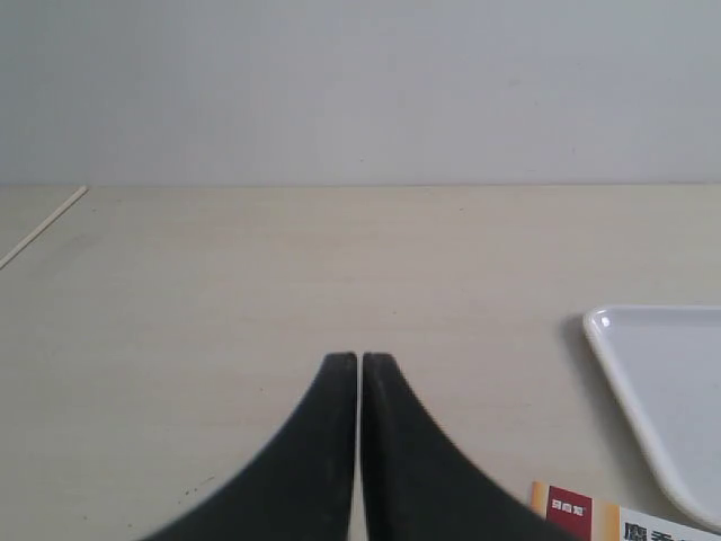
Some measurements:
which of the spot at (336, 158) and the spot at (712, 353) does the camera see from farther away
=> As for the spot at (336, 158) and the spot at (712, 353), the farther away is the spot at (336, 158).
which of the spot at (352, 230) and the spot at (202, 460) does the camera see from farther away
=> As for the spot at (352, 230) and the spot at (202, 460), the farther away is the spot at (352, 230).
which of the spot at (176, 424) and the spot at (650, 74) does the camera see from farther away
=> As for the spot at (176, 424) and the spot at (650, 74), the farther away is the spot at (650, 74).
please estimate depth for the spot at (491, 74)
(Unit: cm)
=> From the viewpoint of this photo, the spot at (491, 74) is 61.4 centimetres away.
